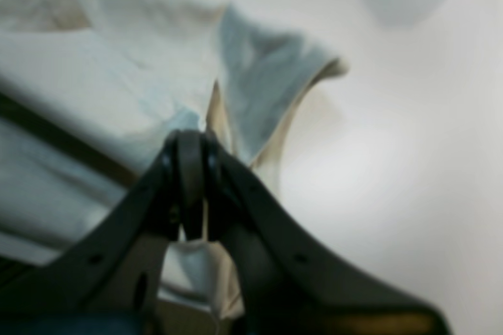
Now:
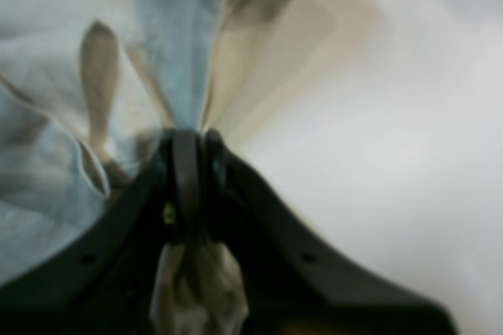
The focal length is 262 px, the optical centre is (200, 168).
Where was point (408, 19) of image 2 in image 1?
[354, 37]
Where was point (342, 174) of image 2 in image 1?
[318, 106]
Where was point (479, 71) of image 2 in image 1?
[382, 70]
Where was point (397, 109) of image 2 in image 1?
[346, 79]
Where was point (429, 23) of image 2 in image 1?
[363, 42]
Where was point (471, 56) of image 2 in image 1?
[379, 62]
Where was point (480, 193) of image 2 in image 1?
[379, 129]
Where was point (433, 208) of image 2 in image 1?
[358, 133]
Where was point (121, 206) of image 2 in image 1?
on the gripper
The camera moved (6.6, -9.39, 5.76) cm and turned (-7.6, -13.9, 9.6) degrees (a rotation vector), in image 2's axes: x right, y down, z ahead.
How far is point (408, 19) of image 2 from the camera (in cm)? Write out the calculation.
In image 1: (354, 37)
Lens distortion: small
Without the rotation = (354, 37) rotated by (7.6, 13.9, -9.6) degrees = (441, -82)
Parallax in y = -82 - 19 = -101 px
Pixels from centre = -82 - 168 = -250 px
Depth = (focal length * move down - pixels from centre * move ahead) / parallax = (262 * (-9.39) - (-250) * 5.76) / (-101) = (-2460.18 - (-1440)) / (-101) = -1020.18 / (-101) = 10.1 cm
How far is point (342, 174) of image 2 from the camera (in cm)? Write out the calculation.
In image 1: (318, 106)
Lens distortion: small
Without the rotation = (318, 106) rotated by (7.6, 13.9, -9.6) degrees = (396, 25)
Parallax in y = 25 - 174 = -149 px
Pixels from centre = 25 - 168 = -143 px
Depth = (focal length * move down - pixels from centre * move ahead) / parallax = (262 * (-9.39) - (-143) * 5.76) / (-149) = (-2460.18 - (-823.68)) / (-149) = -1636.5 / (-149) = 11.0 cm
